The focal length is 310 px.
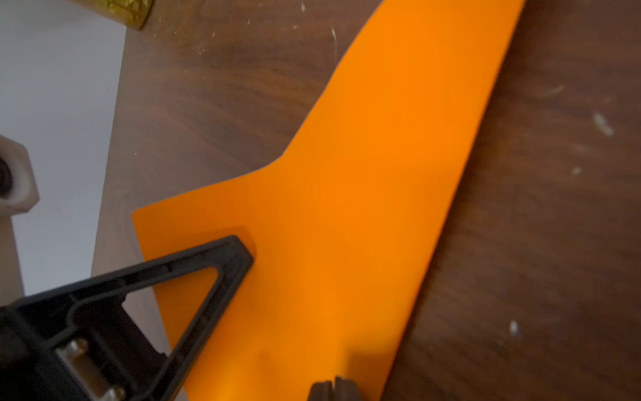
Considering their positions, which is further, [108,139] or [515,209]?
[108,139]

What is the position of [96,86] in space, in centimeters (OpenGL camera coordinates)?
(-32.8, 15.3, -45.8)

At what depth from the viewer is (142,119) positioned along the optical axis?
0.330 meters

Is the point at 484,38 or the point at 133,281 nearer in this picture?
the point at 484,38

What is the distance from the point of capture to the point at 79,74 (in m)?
0.446

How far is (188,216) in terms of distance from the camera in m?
0.134

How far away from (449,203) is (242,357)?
10.0 cm

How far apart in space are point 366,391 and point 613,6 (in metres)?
0.103

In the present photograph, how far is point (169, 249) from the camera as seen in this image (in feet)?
0.429

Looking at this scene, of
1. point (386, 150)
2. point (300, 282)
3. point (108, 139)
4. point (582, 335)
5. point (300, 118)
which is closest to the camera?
point (582, 335)

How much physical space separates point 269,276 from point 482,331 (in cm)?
7.8

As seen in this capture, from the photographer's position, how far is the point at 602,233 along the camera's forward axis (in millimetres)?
60

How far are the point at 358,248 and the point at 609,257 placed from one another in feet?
0.181

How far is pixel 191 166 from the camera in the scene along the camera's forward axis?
0.216 metres

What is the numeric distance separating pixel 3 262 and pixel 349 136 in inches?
5.87

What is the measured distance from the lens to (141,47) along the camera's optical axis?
0.365 meters

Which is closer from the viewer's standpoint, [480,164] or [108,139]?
[480,164]

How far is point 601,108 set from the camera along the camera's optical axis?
6.4cm

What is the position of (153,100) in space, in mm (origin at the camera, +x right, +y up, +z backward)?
(-163, 89, -305)

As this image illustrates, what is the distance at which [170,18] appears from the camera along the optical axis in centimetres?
29.4

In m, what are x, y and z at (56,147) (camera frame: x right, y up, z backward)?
(-0.386, 0.070, -0.451)

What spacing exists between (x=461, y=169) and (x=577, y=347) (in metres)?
0.042

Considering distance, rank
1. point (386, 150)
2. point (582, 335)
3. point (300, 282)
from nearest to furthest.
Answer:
point (582, 335)
point (386, 150)
point (300, 282)
